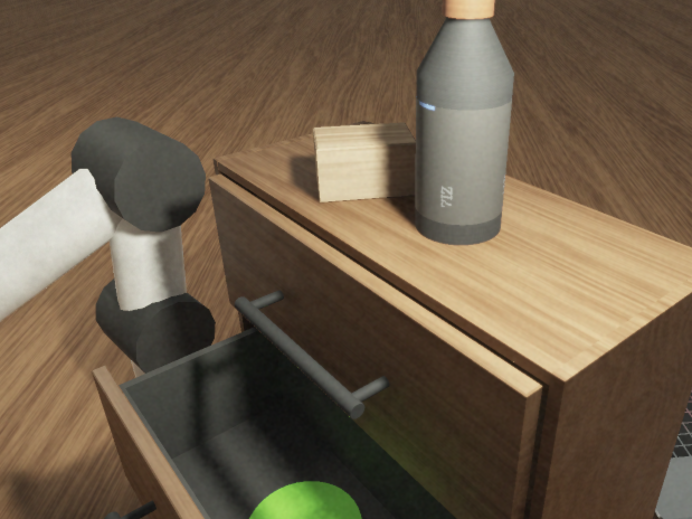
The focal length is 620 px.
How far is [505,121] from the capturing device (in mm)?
367

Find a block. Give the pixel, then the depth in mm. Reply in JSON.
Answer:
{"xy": [365, 161], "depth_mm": 449}

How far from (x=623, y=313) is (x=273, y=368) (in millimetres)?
416

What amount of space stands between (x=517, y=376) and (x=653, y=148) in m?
1.694

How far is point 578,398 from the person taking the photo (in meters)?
0.297

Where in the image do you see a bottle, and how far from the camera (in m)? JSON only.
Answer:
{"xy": [463, 124], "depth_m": 0.357}

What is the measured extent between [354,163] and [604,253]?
18.4cm

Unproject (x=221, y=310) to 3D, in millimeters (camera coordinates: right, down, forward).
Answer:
(-219, 90, 1123)

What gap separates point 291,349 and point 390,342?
82 millimetres

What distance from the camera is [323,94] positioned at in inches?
91.82

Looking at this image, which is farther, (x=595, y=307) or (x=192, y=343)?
(x=192, y=343)

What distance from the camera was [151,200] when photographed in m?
0.702

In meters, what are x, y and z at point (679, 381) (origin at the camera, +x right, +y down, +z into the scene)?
(0.218, 0.081, 0.386)

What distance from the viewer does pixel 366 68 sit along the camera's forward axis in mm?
2670

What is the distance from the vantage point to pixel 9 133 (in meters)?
2.037

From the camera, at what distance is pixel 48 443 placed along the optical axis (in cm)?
87.2

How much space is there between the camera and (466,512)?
371 mm
